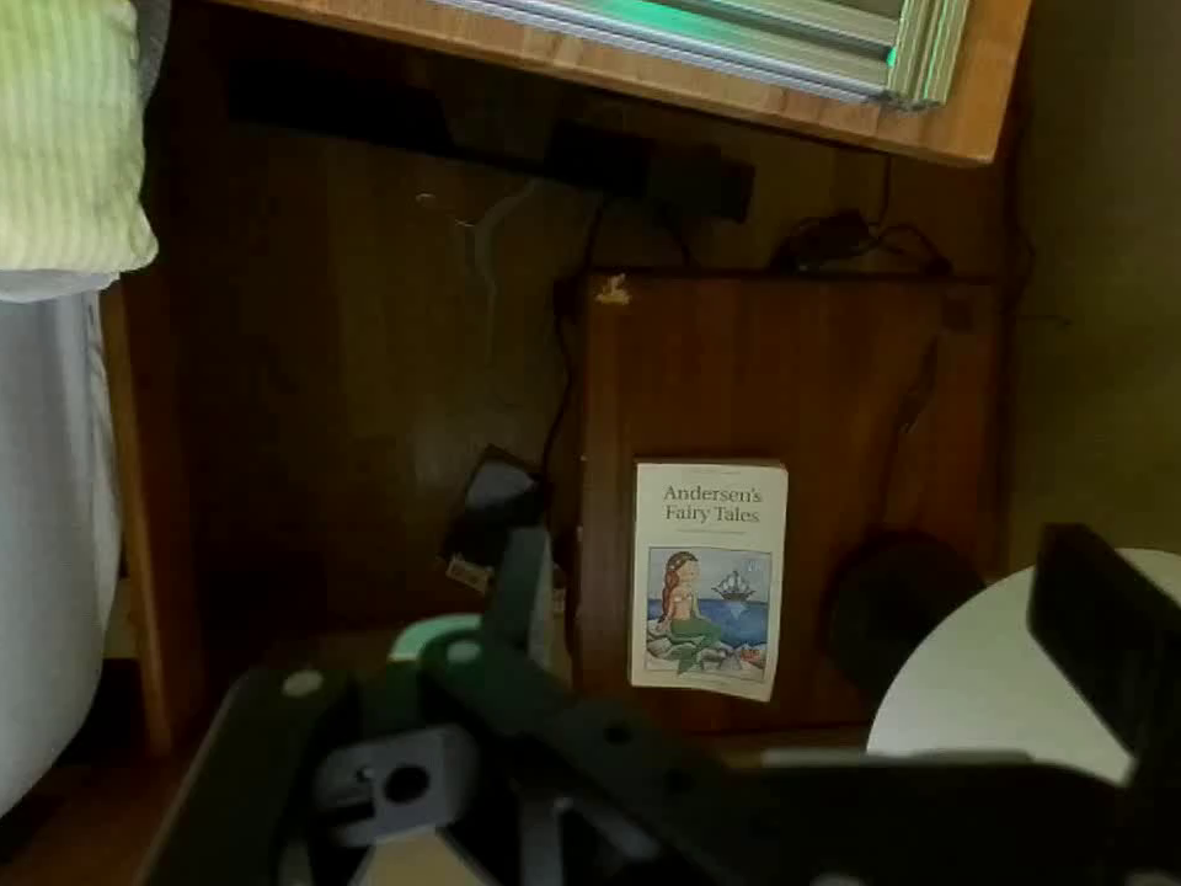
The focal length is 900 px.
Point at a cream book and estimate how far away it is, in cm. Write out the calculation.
Location: (706, 502)
Edges: (703, 690), (712, 463)
Size in the image = √((712 - 703)² + (690 - 463)²) = 227 px
Real size ≈ 20.0 cm
Depth = focal length × real size / size in the image = 900 × 20.0 / 227 = 79.3 cm
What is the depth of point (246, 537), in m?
1.259
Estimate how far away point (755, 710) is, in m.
0.827
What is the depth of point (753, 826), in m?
0.076
